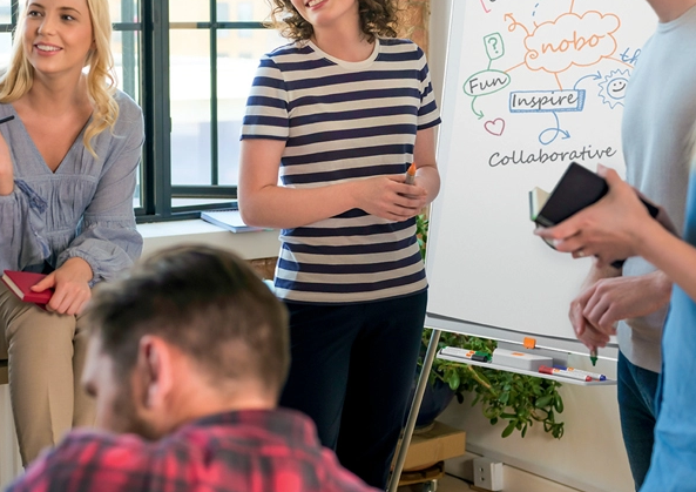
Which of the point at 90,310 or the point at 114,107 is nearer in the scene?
the point at 90,310

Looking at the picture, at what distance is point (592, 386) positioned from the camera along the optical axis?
342cm

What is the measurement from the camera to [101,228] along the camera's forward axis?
2.57m

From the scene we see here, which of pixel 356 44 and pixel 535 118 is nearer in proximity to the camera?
pixel 356 44

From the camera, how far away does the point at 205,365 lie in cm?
87

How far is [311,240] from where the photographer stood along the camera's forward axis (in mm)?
2315

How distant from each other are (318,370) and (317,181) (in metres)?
0.40

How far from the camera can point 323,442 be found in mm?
2329

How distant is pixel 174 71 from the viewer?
142 inches

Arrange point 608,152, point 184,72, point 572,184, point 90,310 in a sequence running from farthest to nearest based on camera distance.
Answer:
point 184,72
point 608,152
point 572,184
point 90,310

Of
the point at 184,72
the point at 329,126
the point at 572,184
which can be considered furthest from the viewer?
the point at 184,72

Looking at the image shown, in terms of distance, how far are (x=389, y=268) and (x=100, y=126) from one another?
78 centimetres

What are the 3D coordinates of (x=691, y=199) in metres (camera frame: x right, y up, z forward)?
(0.39, 0.05, 1.26)

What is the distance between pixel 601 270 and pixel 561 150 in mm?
1187

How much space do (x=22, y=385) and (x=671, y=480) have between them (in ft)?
5.15

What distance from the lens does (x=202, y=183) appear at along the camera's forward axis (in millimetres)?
3732

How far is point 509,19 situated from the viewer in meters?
2.97

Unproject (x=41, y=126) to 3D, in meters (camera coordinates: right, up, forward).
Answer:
(-0.73, 0.28, 2.56)

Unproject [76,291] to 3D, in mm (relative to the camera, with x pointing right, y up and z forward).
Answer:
(-604, -102, 2413)

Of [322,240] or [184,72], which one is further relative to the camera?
[184,72]

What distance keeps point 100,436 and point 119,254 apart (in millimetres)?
1791

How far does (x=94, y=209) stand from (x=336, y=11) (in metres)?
0.75

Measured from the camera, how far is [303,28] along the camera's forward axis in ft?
7.92
